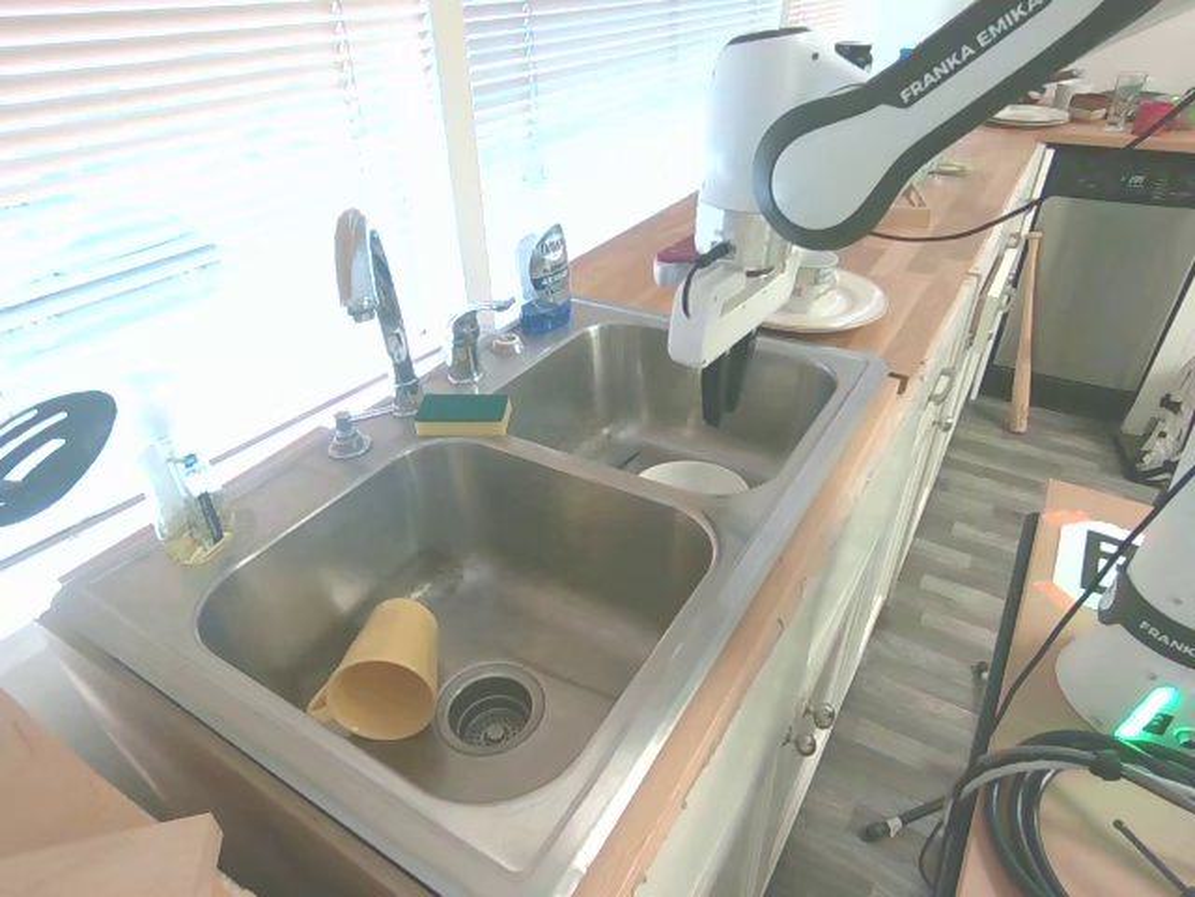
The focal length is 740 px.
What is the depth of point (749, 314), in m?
0.70
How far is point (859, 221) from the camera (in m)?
0.50
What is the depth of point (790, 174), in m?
0.50
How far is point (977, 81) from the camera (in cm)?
44.3
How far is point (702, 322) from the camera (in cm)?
62.1
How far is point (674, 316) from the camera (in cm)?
63.4
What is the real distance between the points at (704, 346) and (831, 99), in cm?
21.6
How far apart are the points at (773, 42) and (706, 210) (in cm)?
13.5
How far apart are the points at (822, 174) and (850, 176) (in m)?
0.02
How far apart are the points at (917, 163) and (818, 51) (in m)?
0.15
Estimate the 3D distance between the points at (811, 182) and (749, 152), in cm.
11.4
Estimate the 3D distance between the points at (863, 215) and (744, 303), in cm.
18.6
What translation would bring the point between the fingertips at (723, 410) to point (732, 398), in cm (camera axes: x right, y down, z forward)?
1.1, -1.2, 0.8
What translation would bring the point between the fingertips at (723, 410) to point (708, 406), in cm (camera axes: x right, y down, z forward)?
-2.0, -0.2, -2.8
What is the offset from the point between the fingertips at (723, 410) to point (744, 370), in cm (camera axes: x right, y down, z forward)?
1.8, -3.9, -1.6
